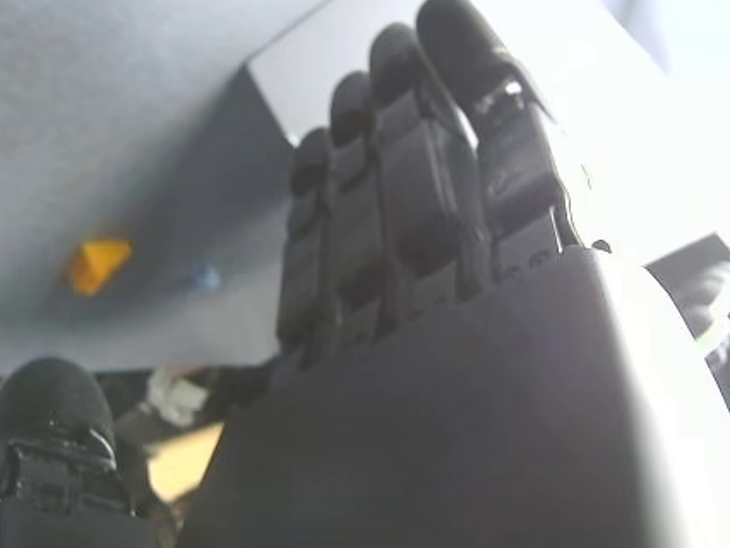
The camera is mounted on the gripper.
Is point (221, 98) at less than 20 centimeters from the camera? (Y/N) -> N
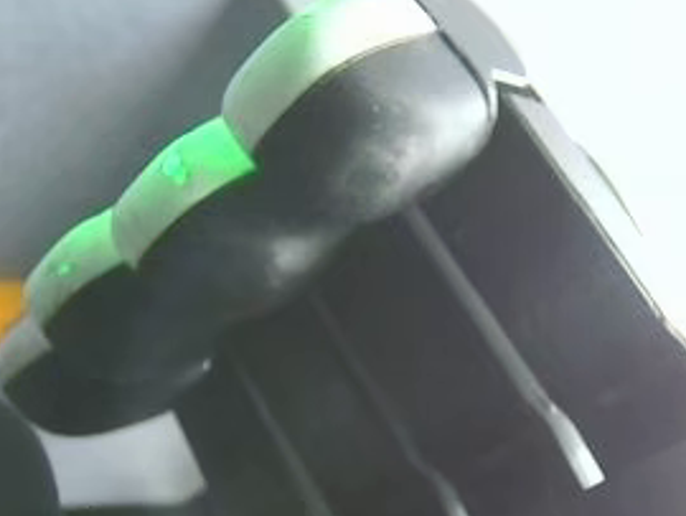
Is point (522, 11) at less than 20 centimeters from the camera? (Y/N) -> N
